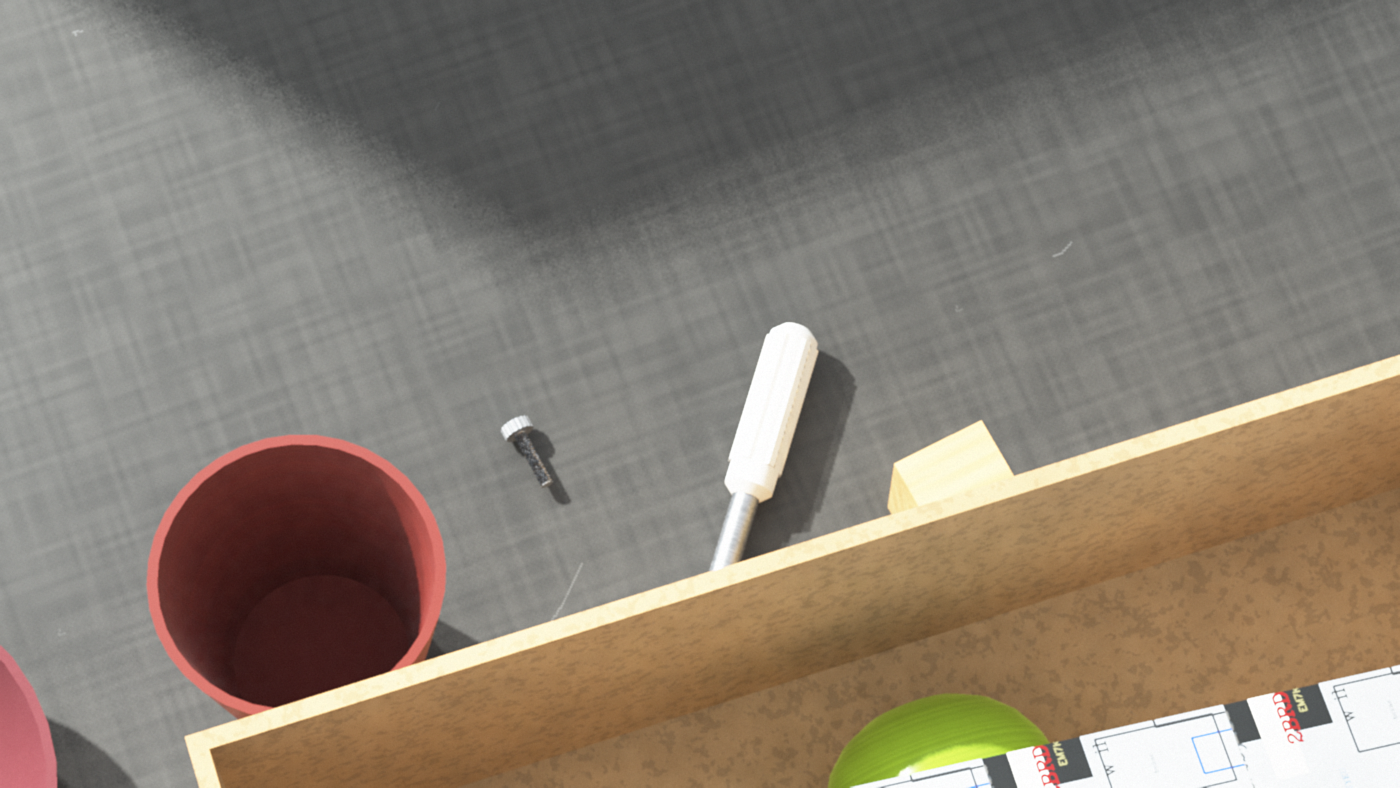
The distance between the lens and the screwdriver located at x=765, y=433 is 1207 mm.
A straight line from the screwdriver located at x=765, y=433 to the bolt located at x=520, y=435 would be 76 mm long.
Looking through the camera, the spot at pixel x=1027, y=59 is about 1269 mm away.
The bolt located at x=520, y=435 has a depth from the camera of 1217 mm.
The distance of the spot at pixel x=635, y=760 from the cup located at x=295, y=573 is about 119 mm.
The depth at the cup located at x=295, y=573 is 1199 mm.
